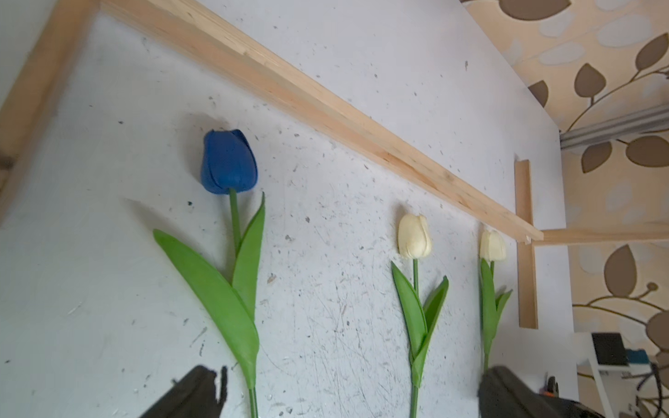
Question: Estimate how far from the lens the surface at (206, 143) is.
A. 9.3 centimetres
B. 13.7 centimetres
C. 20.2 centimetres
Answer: C.

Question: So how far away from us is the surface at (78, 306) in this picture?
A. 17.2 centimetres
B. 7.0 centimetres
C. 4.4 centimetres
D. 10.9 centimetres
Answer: A.

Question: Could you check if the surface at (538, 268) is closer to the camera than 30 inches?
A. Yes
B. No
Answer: A.

